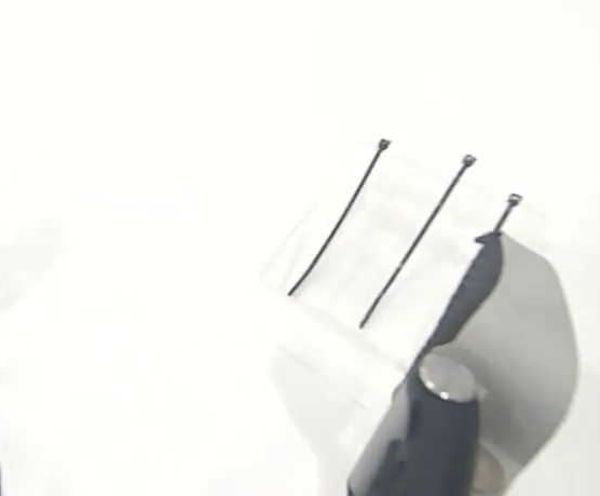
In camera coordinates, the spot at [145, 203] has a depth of 35.1 centimeters.
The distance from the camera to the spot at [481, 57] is 30.8 centimeters.
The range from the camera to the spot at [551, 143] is 28.2 centimeters.
